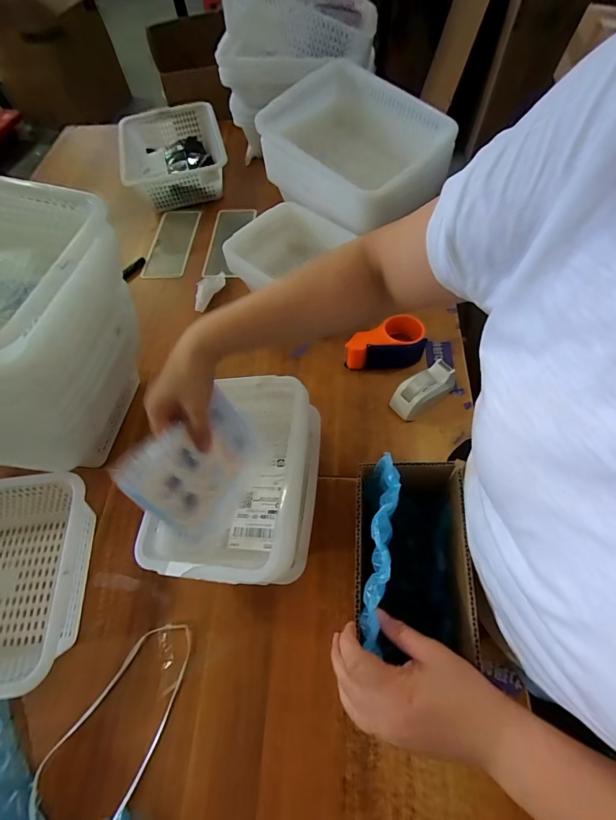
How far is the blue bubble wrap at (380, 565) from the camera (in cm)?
34.3
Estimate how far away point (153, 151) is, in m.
0.932
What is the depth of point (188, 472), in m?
0.387
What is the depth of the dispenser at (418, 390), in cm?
62.3
